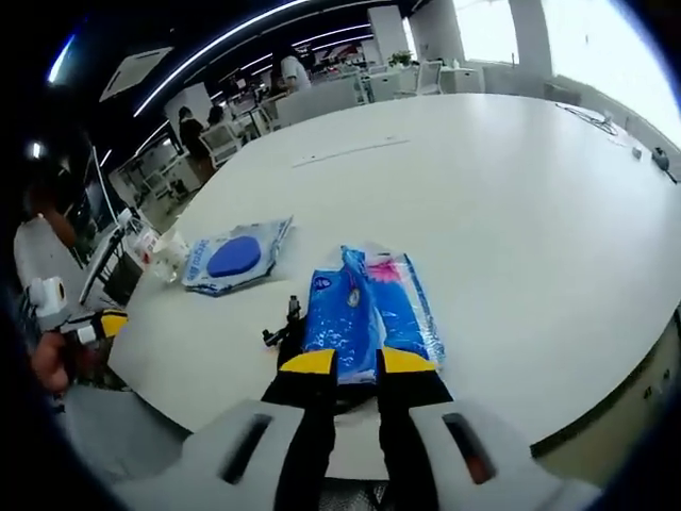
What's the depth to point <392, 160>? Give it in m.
Roughly 0.417 metres from the viewpoint.

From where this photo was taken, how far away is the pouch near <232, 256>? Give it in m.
It's 0.318 metres away.

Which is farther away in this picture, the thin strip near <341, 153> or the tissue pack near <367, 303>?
Probably the thin strip.

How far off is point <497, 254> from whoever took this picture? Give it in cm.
21.3 centimetres.

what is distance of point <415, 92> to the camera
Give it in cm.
184.5 centimetres.

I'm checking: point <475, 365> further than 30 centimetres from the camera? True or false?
false

